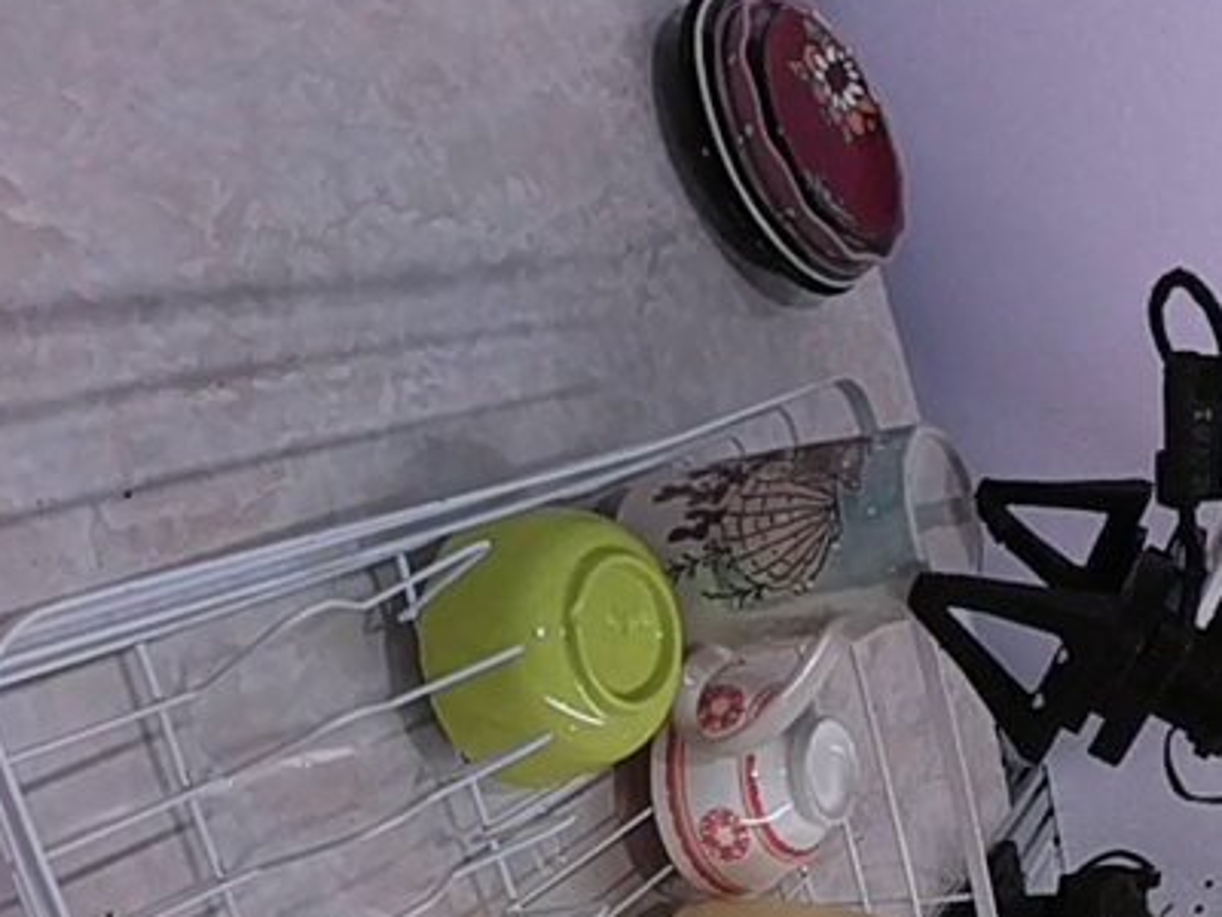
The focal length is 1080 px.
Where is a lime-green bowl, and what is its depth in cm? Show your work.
Location: (569, 588)
Edges: (513, 517), (590, 771)
Span in pixels = √((590 − 513)² + (771 − 517)²) = 265 px
True span ≈ 9.7 cm
Distance from the camera = focal length × true span / span in pixels = 1080 × 9.7 / 265 = 39.5 cm
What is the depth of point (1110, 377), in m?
0.792
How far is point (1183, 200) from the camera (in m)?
0.731
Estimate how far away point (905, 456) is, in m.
0.400
